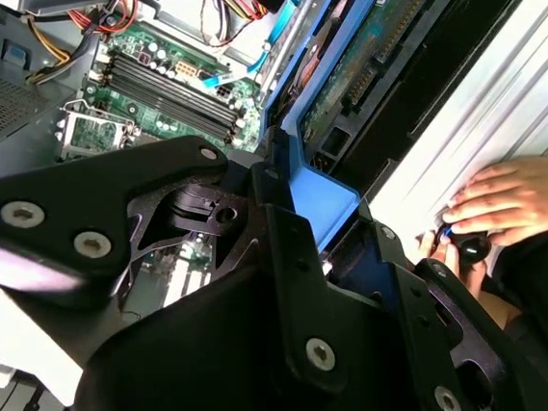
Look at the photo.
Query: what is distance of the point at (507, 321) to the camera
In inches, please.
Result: 24.5 inches
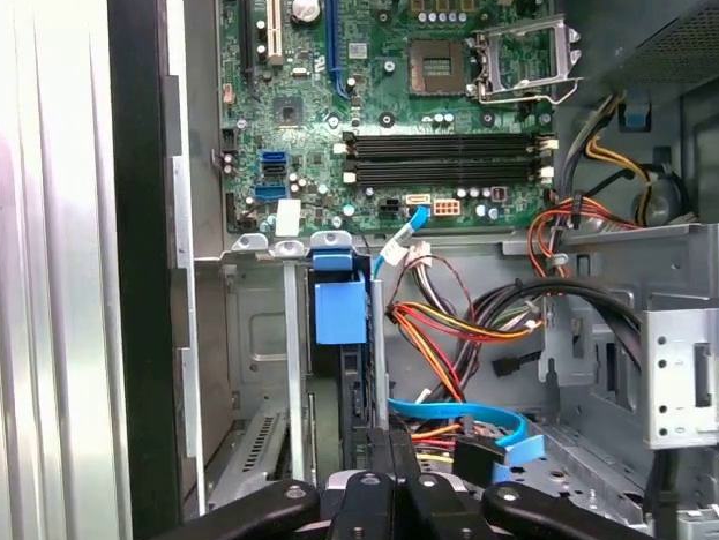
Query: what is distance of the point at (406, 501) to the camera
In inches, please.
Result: 4.3 inches
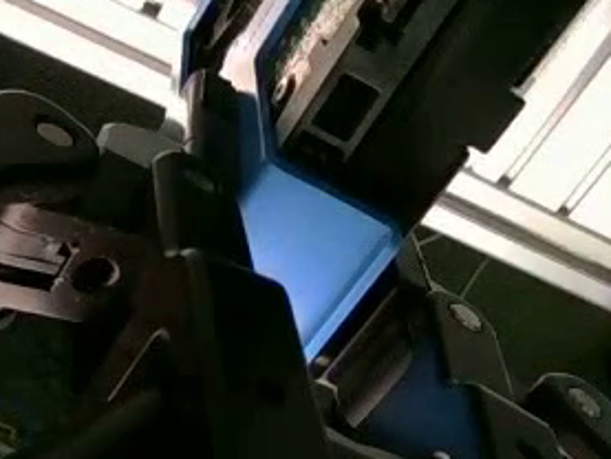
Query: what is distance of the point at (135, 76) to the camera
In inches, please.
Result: 15.8 inches
